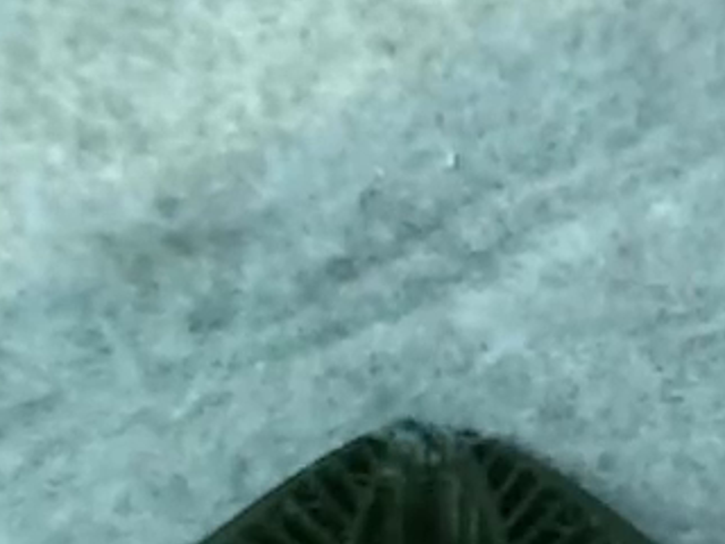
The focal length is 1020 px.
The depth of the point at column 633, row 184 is 10.4 cm.
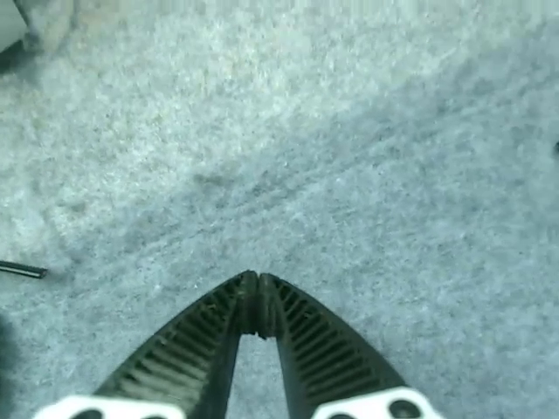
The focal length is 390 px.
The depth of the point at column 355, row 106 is 16.6 cm.
